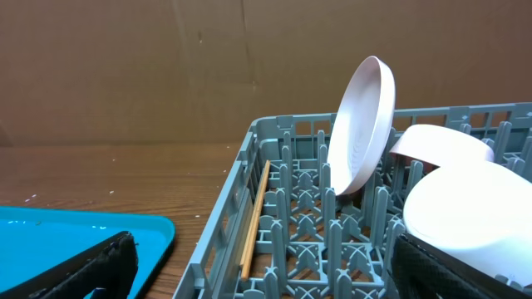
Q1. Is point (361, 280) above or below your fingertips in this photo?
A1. Point (361, 280) appears below the fingertips in the photo.

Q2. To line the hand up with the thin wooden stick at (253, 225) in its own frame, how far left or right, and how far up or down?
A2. Aligning the claw with the thin wooden stick at (253, 225) in the gripper's own frame takes 1.4 cm left and 15.9 cm down.

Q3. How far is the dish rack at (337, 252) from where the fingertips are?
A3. The dish rack lies roughly 17.6 cm from the fingertips.

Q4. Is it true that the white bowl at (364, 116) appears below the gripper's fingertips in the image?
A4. No.

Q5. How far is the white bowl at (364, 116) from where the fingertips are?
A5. The white bowl at (364, 116) lies roughly 32.8 cm from the fingertips.

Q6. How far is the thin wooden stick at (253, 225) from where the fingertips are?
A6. The thin wooden stick at (253, 225) lies roughly 25.4 cm from the fingertips.

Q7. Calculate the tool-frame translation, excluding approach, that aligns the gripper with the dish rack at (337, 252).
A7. In the end effector's frame, pointing the fingers straight at the dish rack at (337, 252) calls for a shift of 6.6 cm right and 11.7 cm down.

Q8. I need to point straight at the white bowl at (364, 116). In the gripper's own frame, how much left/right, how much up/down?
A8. Aligning the claw with the white bowl at (364, 116) in gripper coordinates takes 14.0 cm right and 4.6 cm down.

